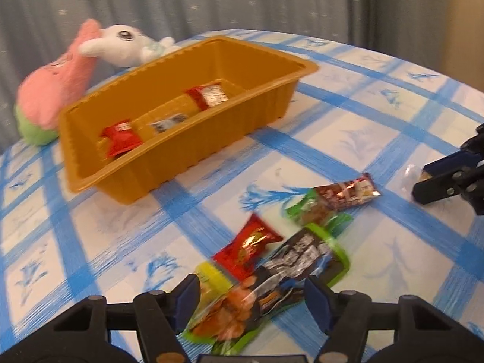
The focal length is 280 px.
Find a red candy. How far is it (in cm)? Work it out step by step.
Position in the image: (240, 256)
Endpoints: (227, 270), (268, 225)
Size in the image = √((268 − 227)² + (270 − 225)²) = 61 px
Real size ≈ 4.3 cm
Depth = focal length × real size / size in the image = 280 × 4.3 / 61 = 19.7 cm
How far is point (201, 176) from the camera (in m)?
0.269
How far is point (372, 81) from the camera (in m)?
0.354
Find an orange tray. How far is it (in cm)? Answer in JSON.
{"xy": [163, 152], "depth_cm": 23.2}
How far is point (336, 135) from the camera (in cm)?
28.2
